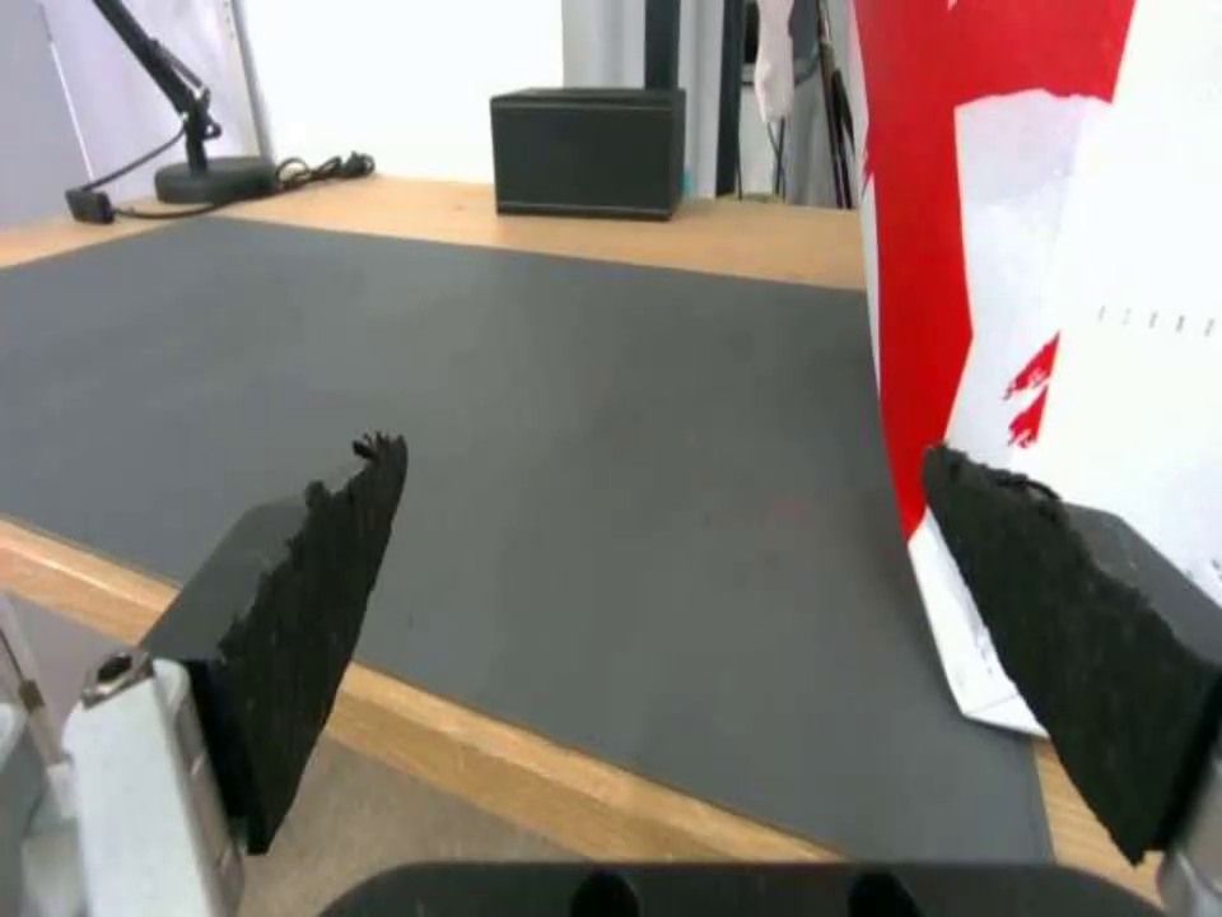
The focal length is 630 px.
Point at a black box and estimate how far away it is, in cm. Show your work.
Position in the image: (574, 150)
Edge pixels: (494, 154), (682, 154)
Apparent span = 682 − 494 = 188 px
Physical span ≈ 20.9 cm
Depth = focal length × physical span ÷ apparent span = 630 × 20.9 ÷ 188 = 70.0 cm
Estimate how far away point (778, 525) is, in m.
0.299
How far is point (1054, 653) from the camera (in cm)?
9.5
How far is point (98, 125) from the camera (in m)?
1.086
